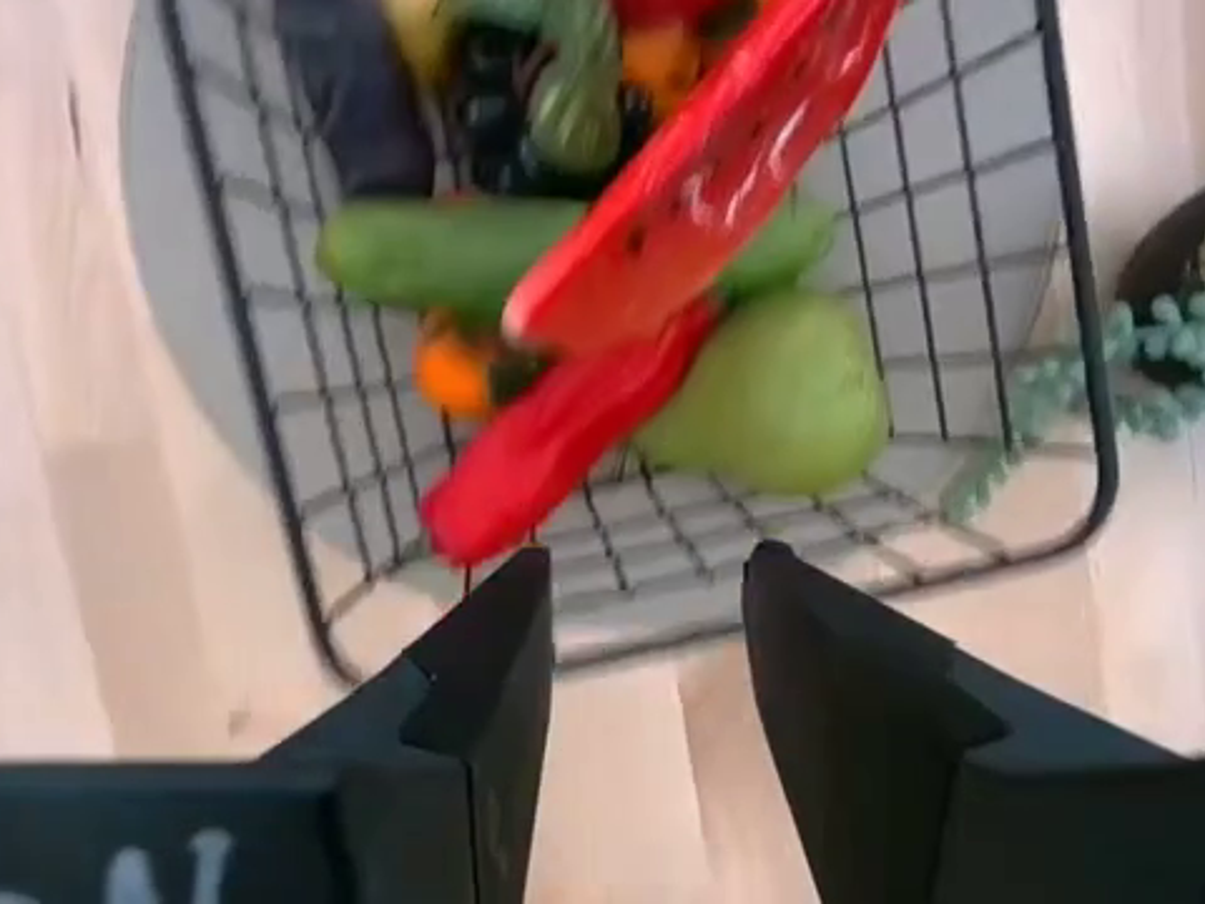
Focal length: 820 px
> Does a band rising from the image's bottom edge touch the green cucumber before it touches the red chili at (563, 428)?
No.
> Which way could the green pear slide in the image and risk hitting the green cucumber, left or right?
Left.
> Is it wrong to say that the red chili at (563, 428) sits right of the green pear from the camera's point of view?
Yes.
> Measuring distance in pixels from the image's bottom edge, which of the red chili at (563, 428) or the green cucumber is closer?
The red chili.
